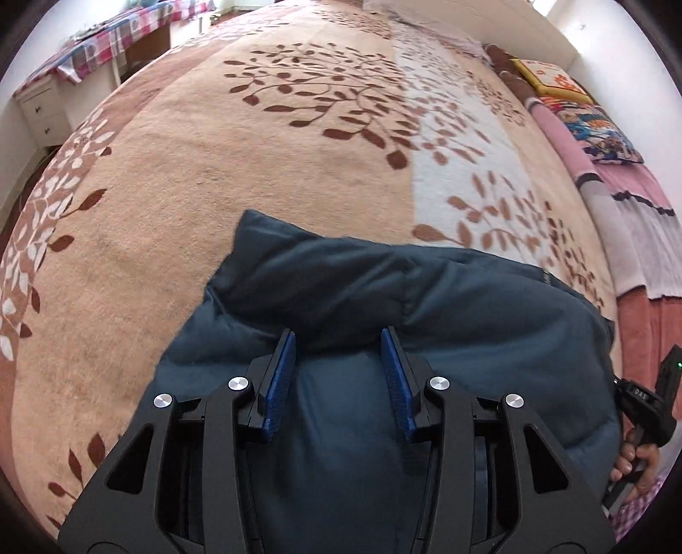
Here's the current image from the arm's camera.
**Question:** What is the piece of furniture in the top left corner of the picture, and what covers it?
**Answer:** It is a white piece of furniture with drawers, covered by a plaid cloth.

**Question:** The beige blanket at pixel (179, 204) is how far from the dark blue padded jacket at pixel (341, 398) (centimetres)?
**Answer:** I'd say 17.1 cm.

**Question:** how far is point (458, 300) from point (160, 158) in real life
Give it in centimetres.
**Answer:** Somewhere around 26.0 cm.

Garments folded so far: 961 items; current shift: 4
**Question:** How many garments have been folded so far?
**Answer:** 961 items

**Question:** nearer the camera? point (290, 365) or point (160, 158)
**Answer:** Point (290, 365) sits closer.

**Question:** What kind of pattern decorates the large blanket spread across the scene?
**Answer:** Leafy branches

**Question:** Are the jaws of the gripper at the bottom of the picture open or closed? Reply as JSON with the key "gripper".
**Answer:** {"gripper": "open"}

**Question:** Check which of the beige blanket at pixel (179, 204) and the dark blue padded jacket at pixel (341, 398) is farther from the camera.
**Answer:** That's the beige blanket.

